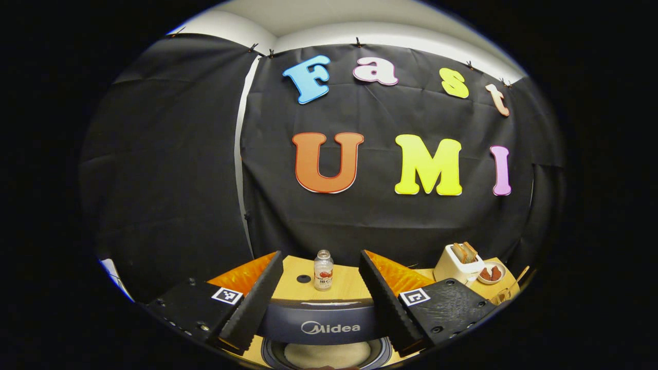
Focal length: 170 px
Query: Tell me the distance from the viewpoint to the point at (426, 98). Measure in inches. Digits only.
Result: 21.2
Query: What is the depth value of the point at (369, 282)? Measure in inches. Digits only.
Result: 4.2
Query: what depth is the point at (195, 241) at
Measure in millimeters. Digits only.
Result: 506
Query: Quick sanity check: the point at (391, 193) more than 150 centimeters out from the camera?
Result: No
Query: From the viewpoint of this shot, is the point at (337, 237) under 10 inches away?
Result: No
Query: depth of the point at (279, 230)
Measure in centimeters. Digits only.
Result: 72.1
